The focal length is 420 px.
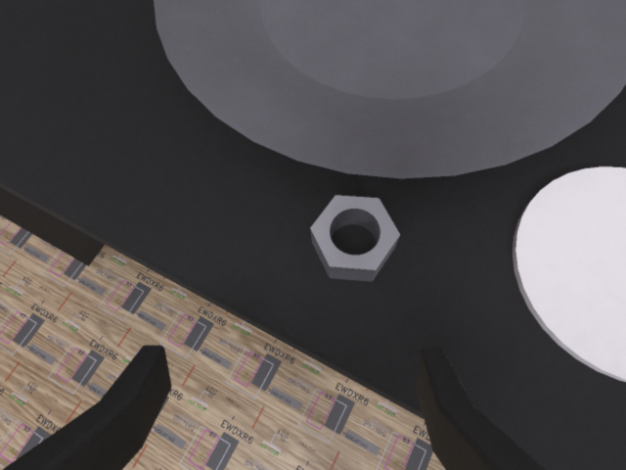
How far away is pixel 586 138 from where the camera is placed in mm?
206

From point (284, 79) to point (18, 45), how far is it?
161 millimetres

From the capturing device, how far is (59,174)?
211 mm

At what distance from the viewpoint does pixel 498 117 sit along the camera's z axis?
19.7cm

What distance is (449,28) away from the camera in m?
0.231

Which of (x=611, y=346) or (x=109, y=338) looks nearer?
(x=611, y=346)

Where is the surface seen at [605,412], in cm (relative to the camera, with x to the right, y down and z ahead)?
(11.1, 6.7, 16.1)

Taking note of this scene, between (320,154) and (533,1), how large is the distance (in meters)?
0.158

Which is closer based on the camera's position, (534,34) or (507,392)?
(507,392)

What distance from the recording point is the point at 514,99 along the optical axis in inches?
7.99

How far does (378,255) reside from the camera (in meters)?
0.170

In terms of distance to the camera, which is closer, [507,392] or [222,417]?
[507,392]

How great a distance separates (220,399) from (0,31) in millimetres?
864

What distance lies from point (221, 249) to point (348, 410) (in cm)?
84.8

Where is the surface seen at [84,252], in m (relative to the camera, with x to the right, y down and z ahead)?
(-0.570, 0.043, 1.056)

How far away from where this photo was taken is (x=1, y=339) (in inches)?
40.58

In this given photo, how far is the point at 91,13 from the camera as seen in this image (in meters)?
0.252

